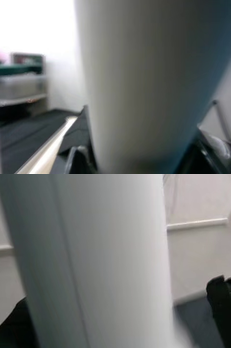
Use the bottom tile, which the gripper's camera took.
The camera is separated from point x=43, y=322 by 0.063 m.
The camera is separated from point x=140, y=299 by 0.060 m.
Measured from the camera, point x=56, y=337 is 0.061 m away.
Straight-line distance, point x=52, y=324 to point x=19, y=317: 0.016 m.
The distance from the camera to point x=52, y=324 comes out to 0.060 m.
Measured in 3D, the distance from point x=87, y=321 to point x=56, y=332 is 0.010 m.
